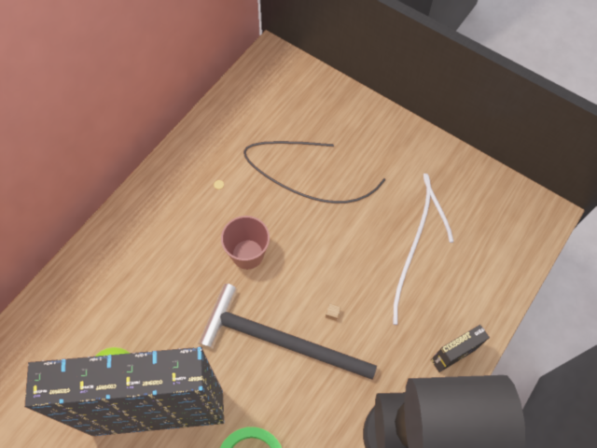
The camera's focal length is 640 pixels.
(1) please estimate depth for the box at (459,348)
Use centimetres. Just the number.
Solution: 99.3
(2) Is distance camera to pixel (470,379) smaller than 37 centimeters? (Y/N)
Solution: N.
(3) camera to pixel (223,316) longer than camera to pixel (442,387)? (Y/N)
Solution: Y.
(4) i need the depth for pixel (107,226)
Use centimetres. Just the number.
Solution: 116.8
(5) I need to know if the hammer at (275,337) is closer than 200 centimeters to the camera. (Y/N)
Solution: Y.
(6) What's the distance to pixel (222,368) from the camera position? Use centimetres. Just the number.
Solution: 106.3
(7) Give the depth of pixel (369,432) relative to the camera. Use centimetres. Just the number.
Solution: 99.0
